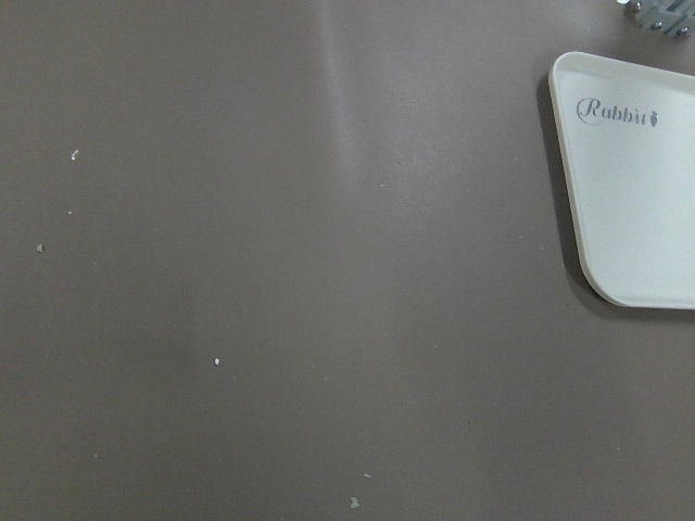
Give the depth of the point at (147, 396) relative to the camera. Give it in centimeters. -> 26.5 centimetres
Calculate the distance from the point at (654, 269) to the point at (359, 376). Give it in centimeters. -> 25.4 centimetres
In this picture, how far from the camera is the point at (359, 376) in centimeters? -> 30.0 centimetres
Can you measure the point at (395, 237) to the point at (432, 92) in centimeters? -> 12.6 centimetres
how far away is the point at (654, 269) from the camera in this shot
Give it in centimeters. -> 38.9 centimetres
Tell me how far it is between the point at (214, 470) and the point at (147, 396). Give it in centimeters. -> 5.2 centimetres
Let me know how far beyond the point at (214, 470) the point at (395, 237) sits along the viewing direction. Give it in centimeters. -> 7.3 centimetres
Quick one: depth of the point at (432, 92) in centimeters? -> 38.4 centimetres
